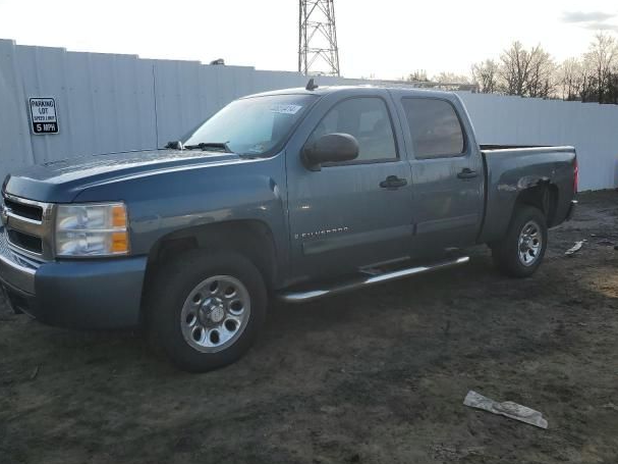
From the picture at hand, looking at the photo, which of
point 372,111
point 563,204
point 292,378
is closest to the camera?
point 292,378

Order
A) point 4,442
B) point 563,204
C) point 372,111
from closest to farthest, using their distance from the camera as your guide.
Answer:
point 4,442 → point 372,111 → point 563,204

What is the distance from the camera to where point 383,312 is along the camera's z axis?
4939mm

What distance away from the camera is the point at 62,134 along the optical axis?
7071 millimetres

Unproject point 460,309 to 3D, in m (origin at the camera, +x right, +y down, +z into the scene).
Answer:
(1.41, 0.72, 5.03)

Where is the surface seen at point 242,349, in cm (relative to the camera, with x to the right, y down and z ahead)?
(-47, 82, 378)

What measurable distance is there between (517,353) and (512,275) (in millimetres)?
2201

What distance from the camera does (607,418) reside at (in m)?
3.08

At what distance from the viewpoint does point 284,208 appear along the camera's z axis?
3827 mm

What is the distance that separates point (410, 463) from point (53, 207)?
2422 millimetres

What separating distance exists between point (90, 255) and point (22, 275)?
0.49 m

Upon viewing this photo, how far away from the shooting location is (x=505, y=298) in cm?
536

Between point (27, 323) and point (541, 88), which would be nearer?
point (27, 323)

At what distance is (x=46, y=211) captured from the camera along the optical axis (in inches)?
125

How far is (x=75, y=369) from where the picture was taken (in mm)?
3759

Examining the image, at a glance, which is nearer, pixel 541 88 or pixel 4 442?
pixel 4 442

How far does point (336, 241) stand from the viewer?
4.17 metres

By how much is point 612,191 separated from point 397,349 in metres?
15.4

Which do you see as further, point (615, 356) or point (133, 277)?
point (615, 356)

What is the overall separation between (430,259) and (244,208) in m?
2.25

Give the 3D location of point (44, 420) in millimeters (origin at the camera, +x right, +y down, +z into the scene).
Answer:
(-1529, 1088, 3097)

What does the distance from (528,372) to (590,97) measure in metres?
47.1

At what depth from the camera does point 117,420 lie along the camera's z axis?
3.09 meters
